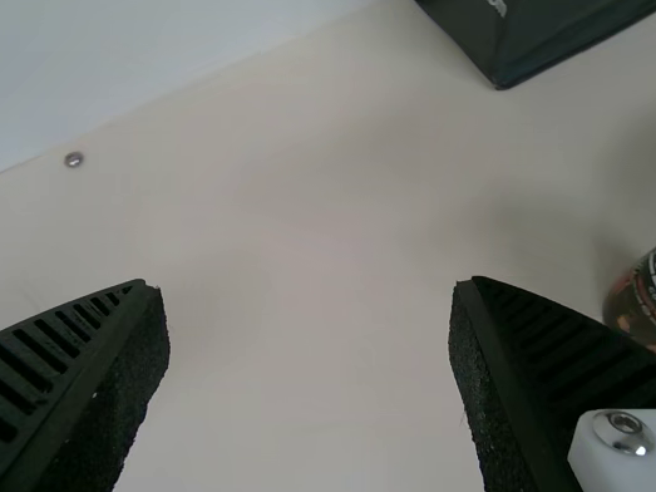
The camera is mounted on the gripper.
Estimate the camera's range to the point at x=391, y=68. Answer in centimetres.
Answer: 39.9 centimetres
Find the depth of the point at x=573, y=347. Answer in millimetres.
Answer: 88 millimetres
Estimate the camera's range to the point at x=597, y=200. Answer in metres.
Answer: 0.342 metres
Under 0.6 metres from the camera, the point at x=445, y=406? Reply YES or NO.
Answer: YES
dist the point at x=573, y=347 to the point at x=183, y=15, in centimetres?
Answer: 35.9 centimetres
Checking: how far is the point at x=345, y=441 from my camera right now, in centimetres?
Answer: 29.3 centimetres
